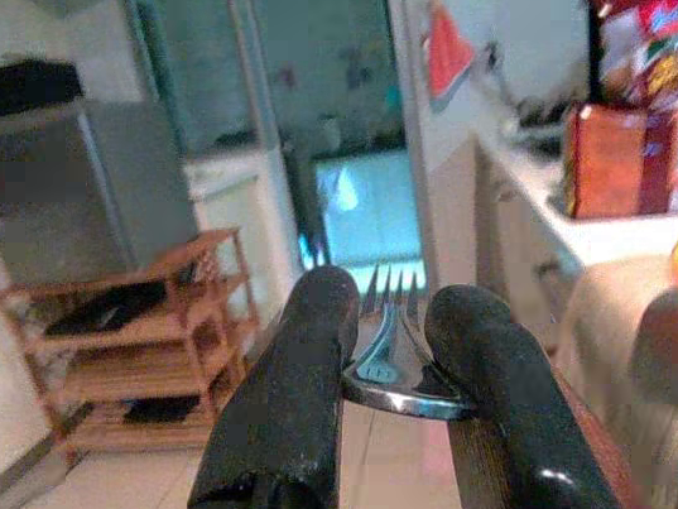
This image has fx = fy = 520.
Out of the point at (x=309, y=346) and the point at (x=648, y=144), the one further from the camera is the point at (x=648, y=144).
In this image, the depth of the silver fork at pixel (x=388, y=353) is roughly 4 inches.
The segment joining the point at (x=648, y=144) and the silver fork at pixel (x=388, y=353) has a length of 21 inches.
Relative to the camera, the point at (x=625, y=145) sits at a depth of 20 inches.
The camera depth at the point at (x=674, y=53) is 19 inches.
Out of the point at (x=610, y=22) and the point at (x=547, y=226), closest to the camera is the point at (x=610, y=22).
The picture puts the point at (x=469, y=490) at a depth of 3 inches.
